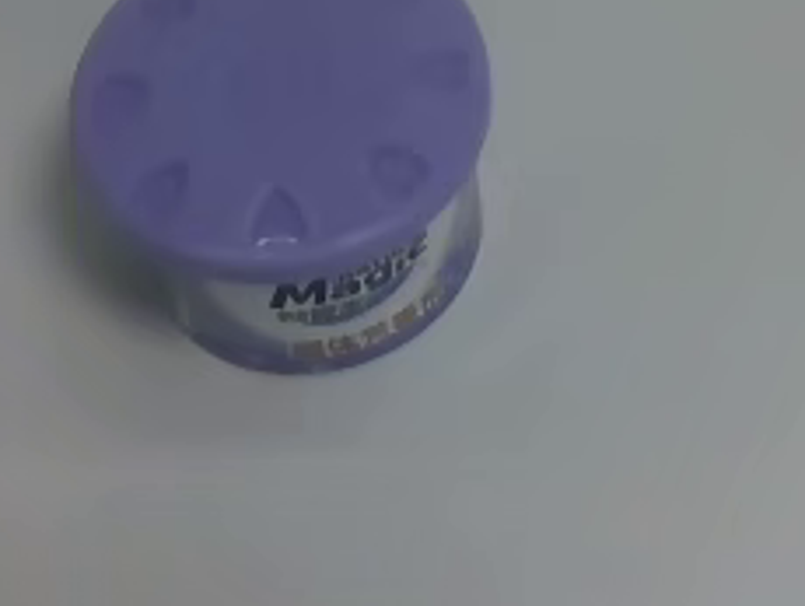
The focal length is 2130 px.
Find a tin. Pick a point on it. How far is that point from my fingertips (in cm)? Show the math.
Where the fingertips would meet: at (632, 576), depth: about 12.0 cm
Tin: at (285, 141), depth: about 38.4 cm
Forward = object depth - fingertip depth = 38.4 - 12.0 = 26.4 cm
Right of the fingertips: about -5.7 cm
Down from the fingertips: about -1.2 cm
Total distance = sqrt(forward^2 + right^2 + down^2) = sqrt(26.4^2 + (-5.7)^2 + (-1.2)^2) = 27.0 cm
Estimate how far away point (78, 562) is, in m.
0.394
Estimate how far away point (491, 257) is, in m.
0.433
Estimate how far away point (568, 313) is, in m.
0.425
